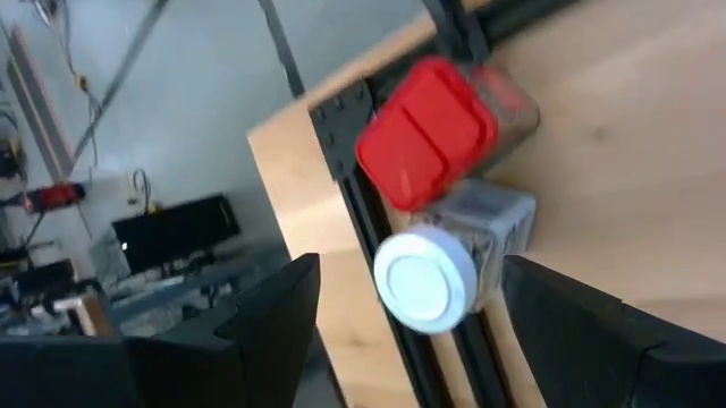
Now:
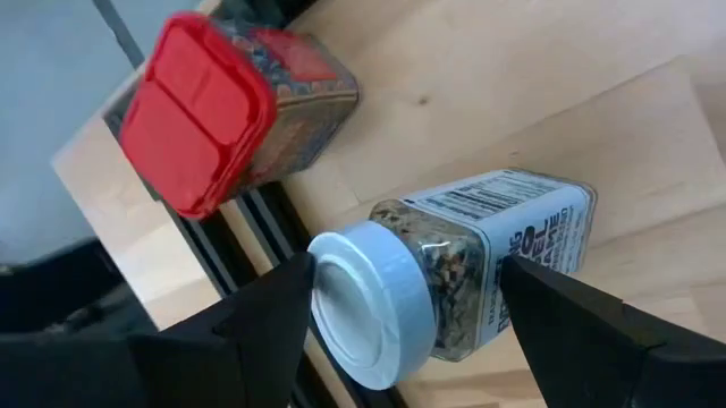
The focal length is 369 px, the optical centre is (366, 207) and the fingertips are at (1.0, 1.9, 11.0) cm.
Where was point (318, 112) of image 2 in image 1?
[510, 134]
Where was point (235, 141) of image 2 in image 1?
[460, 157]
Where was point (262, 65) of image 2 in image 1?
[487, 101]
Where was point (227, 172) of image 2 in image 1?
[446, 179]
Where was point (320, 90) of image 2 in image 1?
[519, 118]
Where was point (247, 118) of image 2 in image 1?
[476, 141]
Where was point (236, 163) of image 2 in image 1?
[456, 173]
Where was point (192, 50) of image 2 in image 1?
[438, 88]
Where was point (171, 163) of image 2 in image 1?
[399, 166]
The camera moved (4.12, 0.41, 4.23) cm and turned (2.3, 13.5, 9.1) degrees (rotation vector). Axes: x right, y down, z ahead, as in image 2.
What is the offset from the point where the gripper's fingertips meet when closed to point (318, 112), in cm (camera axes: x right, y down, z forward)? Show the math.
Match in image 1: (510, 134)
Lens distortion: small
Corrected for the turn = (510, 134) rotated by (-2.3, -13.5, -9.1) degrees = (405, 139)
Shift in x = 405 − 318 = 87 px
Pixels from centre = 405 − 366 = 39 px
Depth = (focal length × move right − pixels from centre × move ahead) ÷ shift = (369 × 4.12 − 39 × 4.23) ÷ 87 = (1520.28 − 164.97) ÷ 87 = 1355.31 ÷ 87 = 15.6 cm
Right of the camera = (x − centre x) × depth ÷ focal length = (318 − 366) × 15.6 ÷ 369 = -2.0 cm
Down from the camera = (y − centre y) × depth ÷ focal length = (112 − 207) × 15.6 ÷ 369 = -4.0 cm
From the fingertips = (right, down, depth) − fingertips = (-2.0, -4.0, 15.6) − (1.0, 1.9, 11.0) = (-3.0, -5.9, 4.6) cm
Is that point where the fingertips would close? no
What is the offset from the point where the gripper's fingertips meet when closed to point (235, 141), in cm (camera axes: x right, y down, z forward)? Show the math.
Match in image 1: (460, 157)
Lens distortion: small
Corrected for the turn = (460, 157) rotated by (-2.3, -13.5, -9.1) degrees = (364, 166)
Shift in x = 364 − 235 = 129 px
Pixels from centre = 364 − 366 = -2 px
Depth = (focal length × move right − pixels from centre × move ahead) ÷ shift = (369 × 4.12 − (-2) × 4.23) ÷ 129 = (1520.28 − (-8.46)) ÷ 129 = 1528.74 ÷ 129 = 11.9 cm
Right of the camera = (x − centre x) × depth ÷ focal length = (235 − 366) × 11.9 ÷ 369 = -4.2 cm
Down from the camera = (y − centre y) × depth ÷ focal length = (141 − 207) × 11.9 ÷ 369 = -2.1 cm
From the fingertips = (right, down, depth) − fingertips = (-4.2, -2.1, 11.9) − (1.0, 1.9, 11.0) = (-5.2, -4.0, 0.9) cm
Is that point where the fingertips would close? no
